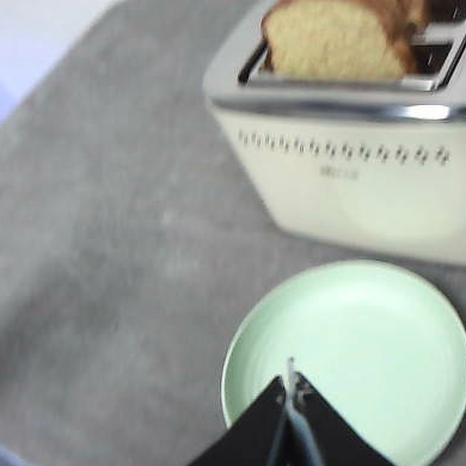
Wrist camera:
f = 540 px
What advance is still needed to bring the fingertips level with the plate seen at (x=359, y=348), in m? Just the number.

0.28

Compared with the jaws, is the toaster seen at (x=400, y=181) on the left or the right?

right

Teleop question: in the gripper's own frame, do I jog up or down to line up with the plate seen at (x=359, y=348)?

down

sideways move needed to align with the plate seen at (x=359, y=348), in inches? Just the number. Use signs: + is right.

2

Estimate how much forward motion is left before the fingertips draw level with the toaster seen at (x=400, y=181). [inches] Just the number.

10

